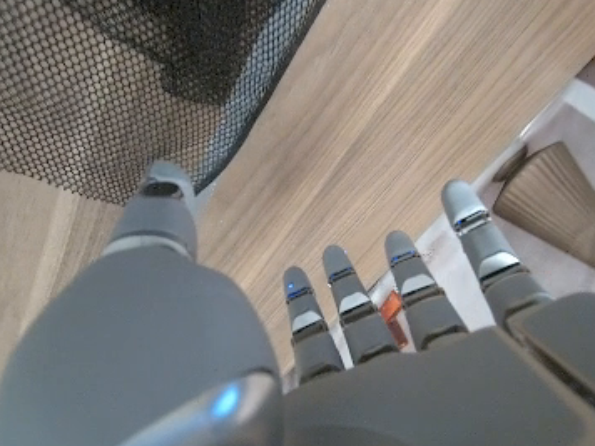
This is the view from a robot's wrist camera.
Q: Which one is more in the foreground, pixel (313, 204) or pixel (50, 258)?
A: pixel (50, 258)
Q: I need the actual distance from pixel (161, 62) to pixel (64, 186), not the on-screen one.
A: 3.8 in
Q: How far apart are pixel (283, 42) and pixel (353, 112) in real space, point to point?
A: 3.0 in
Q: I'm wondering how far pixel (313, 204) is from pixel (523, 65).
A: 7.8 in
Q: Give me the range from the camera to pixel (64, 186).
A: 9.4 in
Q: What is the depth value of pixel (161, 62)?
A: 8.4 in
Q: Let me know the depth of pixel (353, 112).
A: 11.2 in
